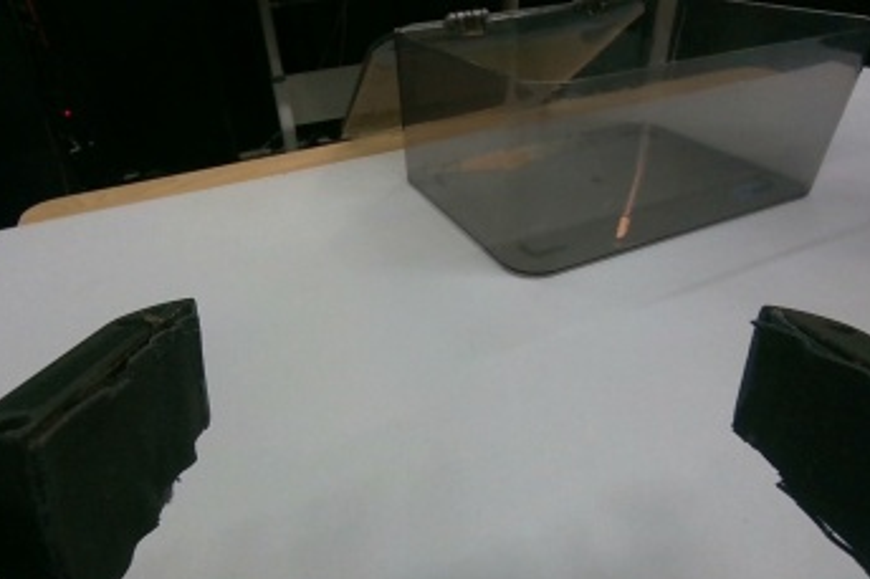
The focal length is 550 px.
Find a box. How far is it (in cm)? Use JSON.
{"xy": [615, 122], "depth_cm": 24.8}
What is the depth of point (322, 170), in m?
0.422
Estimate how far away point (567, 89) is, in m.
0.230
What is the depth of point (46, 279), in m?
0.313
